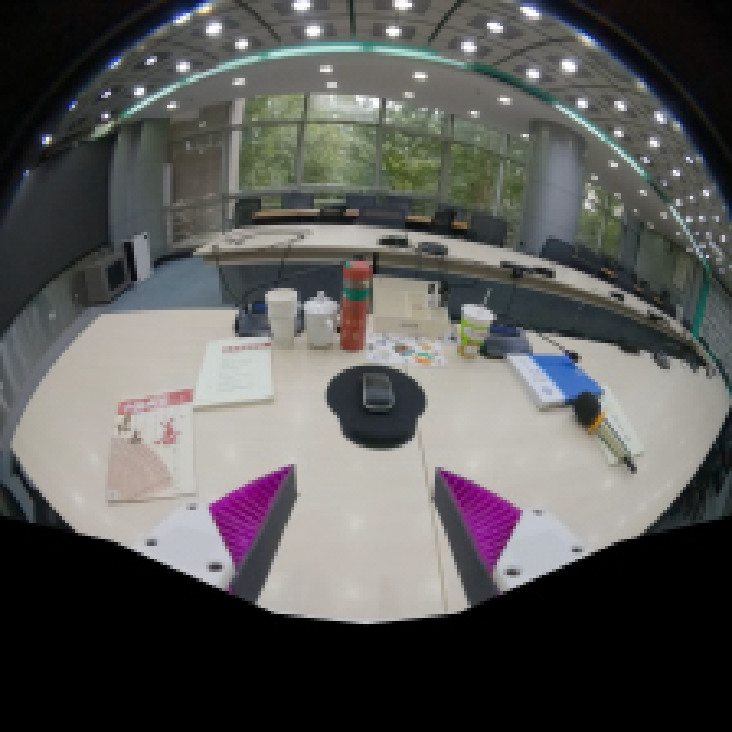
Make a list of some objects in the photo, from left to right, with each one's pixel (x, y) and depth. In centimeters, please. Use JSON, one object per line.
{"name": "red and beige booklet", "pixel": [151, 449], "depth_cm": 40.8}
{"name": "white paper notebook", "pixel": [233, 370], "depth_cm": 61.1}
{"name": "white lidded mug", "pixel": [282, 302], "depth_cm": 63.5}
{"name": "white paper cup", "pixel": [282, 302], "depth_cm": 63.5}
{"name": "white lidded mug", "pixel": [318, 312], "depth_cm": 66.3}
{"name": "red bottle", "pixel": [354, 312], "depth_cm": 67.2}
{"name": "colorful sticker sheet", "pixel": [380, 348], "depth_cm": 76.2}
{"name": "green and white cup", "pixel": [475, 321], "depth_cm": 67.8}
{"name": "blue book", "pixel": [553, 380], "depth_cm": 66.1}
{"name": "black microphone", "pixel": [586, 406], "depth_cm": 53.7}

